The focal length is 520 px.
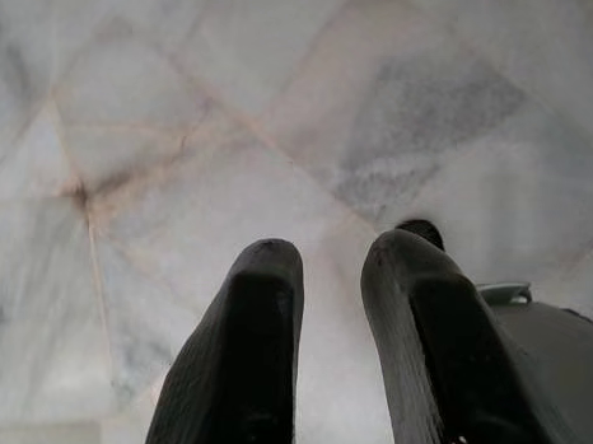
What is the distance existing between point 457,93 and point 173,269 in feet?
1.403

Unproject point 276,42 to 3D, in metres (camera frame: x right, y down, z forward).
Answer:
(-0.026, -0.230, 0.661)

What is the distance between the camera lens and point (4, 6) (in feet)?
2.357

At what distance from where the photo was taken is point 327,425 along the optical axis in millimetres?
668

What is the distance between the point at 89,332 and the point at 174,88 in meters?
0.352

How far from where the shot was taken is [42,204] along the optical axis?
0.711 m

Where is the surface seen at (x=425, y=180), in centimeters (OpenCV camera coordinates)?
(16.0, -5.2, 64.6)

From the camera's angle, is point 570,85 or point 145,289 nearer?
point 570,85

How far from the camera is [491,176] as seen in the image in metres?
0.637

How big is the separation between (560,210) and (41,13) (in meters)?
0.732

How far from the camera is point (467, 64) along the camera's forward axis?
0.635 metres

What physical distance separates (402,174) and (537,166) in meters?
0.163

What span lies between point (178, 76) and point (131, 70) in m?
0.066

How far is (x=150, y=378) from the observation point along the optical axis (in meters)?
0.697

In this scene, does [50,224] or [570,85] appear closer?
[570,85]

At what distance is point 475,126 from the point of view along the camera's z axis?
2.088ft

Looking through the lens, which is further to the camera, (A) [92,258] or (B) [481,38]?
(A) [92,258]

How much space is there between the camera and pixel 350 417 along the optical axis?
2.177 feet

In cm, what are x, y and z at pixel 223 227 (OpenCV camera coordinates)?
(-9.7, 0.7, 67.8)

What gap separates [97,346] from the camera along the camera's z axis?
0.706m

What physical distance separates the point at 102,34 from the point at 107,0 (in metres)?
0.047
